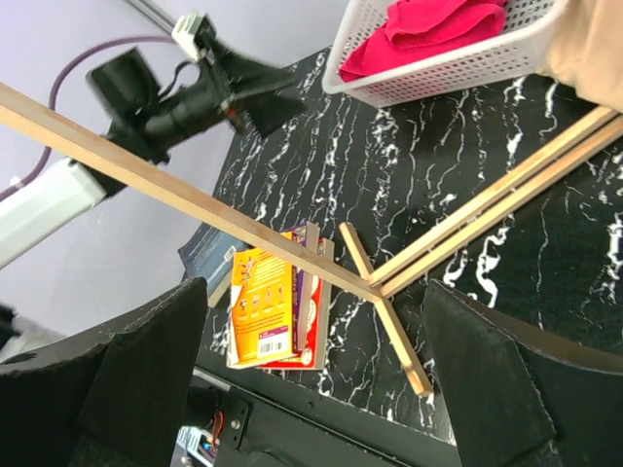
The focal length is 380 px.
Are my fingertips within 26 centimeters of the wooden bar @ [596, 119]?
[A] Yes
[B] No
B
